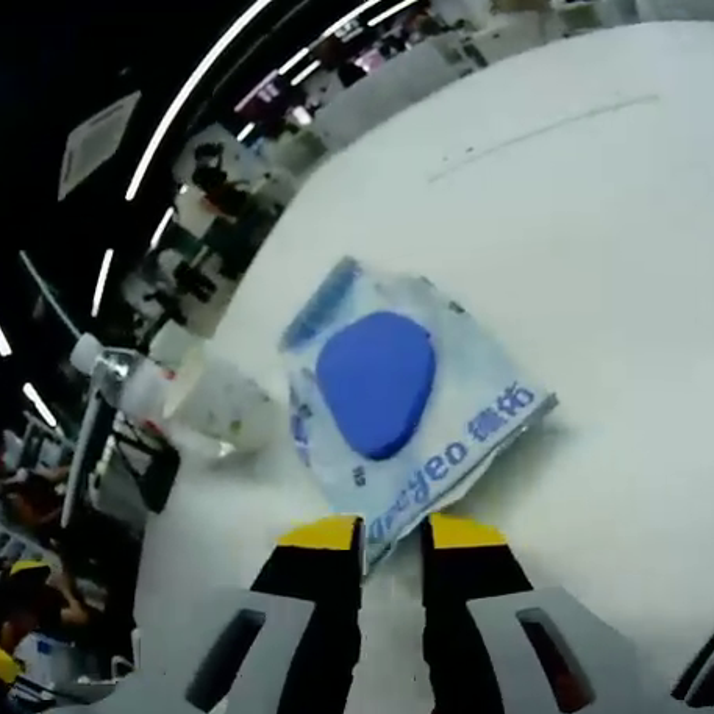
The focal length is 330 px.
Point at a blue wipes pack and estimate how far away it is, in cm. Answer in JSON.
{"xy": [408, 399], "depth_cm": 15.7}
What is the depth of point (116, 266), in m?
3.259
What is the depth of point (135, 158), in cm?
262.4
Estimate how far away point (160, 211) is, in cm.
328.8
